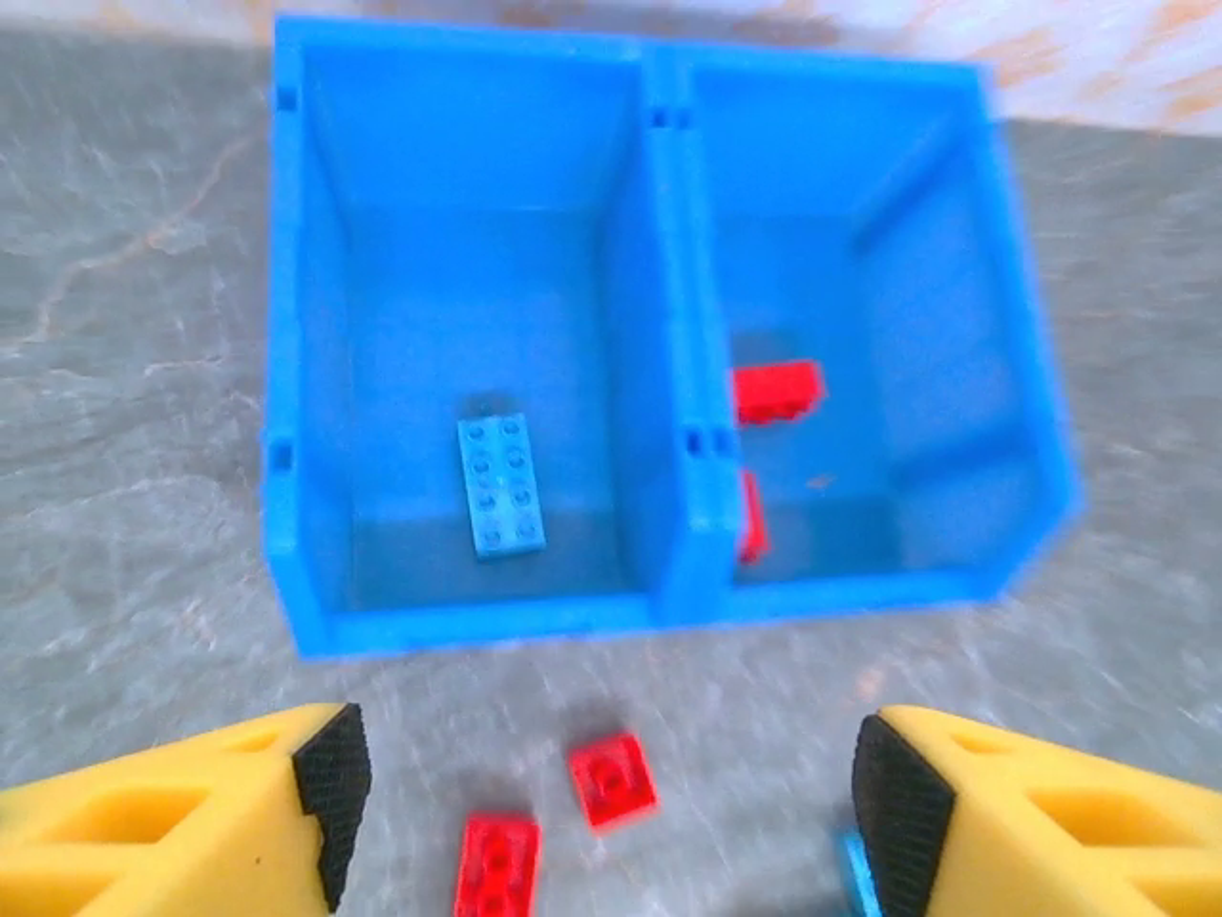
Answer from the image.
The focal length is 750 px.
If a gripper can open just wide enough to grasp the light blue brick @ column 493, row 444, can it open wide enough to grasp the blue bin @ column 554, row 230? No.
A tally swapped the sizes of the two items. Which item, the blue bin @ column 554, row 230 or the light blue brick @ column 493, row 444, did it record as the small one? The blue bin.
